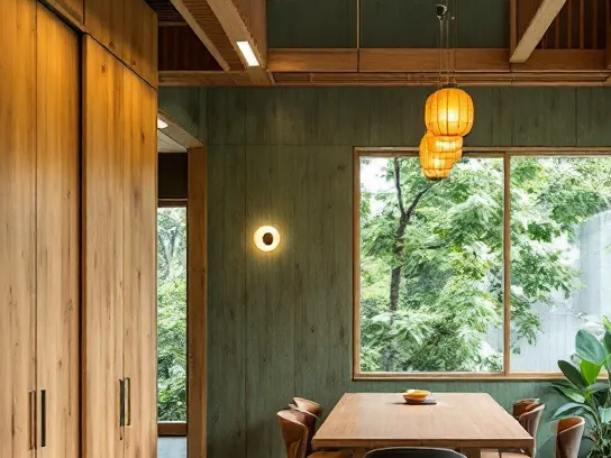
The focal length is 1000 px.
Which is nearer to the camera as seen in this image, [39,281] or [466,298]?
[39,281]

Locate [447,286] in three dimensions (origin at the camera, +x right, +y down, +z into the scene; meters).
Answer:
(1.16, 0.47, 8.11)

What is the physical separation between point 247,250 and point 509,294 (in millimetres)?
2156

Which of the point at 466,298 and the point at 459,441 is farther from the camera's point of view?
the point at 466,298

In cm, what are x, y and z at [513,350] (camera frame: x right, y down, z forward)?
(169, 99, 806)

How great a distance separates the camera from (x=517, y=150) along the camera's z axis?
8.12m

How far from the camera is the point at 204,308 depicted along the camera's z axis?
8194 millimetres

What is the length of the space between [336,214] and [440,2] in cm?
188

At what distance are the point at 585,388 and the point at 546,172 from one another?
1.77 meters

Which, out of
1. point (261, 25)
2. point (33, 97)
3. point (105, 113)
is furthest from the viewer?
point (261, 25)

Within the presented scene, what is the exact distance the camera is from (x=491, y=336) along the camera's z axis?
26.5ft

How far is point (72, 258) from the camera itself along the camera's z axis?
16.5 feet

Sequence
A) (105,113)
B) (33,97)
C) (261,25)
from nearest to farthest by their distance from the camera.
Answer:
(33,97) → (105,113) → (261,25)

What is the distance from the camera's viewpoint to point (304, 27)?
7.59 meters

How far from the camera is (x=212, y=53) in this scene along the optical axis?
6956mm

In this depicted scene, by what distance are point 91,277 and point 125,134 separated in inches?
39.9

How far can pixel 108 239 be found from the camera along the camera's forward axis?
5534 mm

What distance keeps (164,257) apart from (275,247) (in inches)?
133

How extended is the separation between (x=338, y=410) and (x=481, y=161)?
283cm

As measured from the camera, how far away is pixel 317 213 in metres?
8.19

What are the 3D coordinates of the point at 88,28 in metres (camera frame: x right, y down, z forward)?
(-1.10, -1.01, 5.16)

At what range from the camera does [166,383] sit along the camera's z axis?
1144 centimetres
